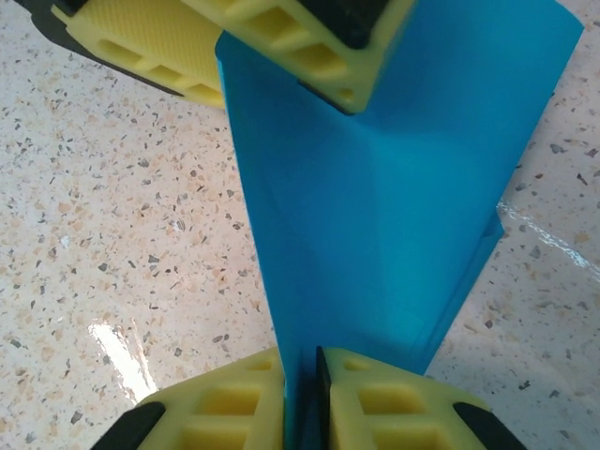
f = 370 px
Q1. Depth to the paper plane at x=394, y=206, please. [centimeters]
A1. ~11.0 cm

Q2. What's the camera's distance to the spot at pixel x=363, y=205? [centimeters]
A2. ~11.1 cm

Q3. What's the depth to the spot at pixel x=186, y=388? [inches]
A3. ~2.7 in

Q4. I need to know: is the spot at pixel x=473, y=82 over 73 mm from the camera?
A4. Yes

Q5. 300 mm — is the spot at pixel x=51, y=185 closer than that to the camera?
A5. Yes

